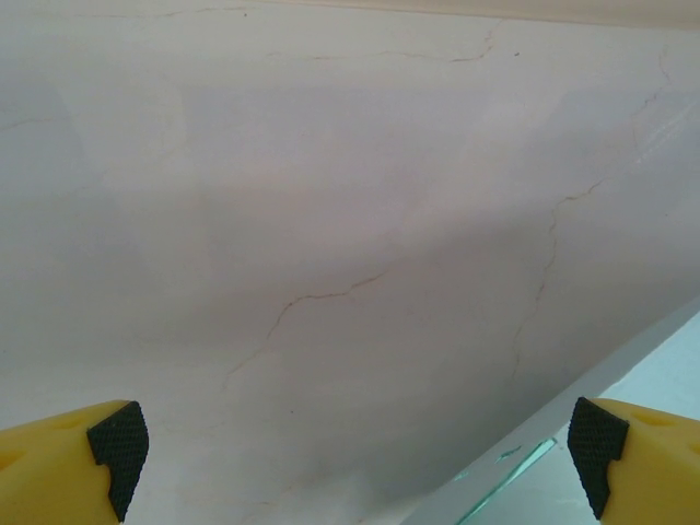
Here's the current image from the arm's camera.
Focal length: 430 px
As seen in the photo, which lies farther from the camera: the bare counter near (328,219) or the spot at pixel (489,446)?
The bare counter near (328,219)
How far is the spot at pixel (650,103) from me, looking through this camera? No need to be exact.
Approximately 18 inches
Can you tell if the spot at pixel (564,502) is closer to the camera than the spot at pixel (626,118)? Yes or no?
Yes
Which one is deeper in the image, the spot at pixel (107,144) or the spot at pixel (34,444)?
The spot at pixel (107,144)
